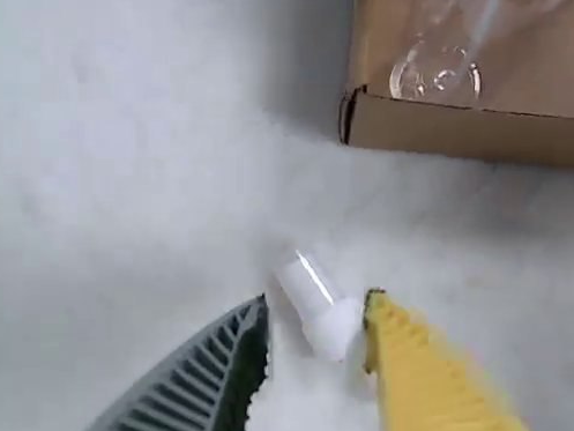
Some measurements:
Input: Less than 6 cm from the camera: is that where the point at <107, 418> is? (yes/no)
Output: no
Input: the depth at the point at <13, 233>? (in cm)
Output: approx. 21.3 cm
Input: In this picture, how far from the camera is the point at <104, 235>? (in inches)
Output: approx. 8.3 in
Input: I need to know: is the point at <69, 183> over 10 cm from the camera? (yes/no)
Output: yes
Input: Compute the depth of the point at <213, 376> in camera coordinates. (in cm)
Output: approx. 10.0 cm
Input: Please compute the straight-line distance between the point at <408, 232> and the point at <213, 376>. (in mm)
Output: approx. 125 mm
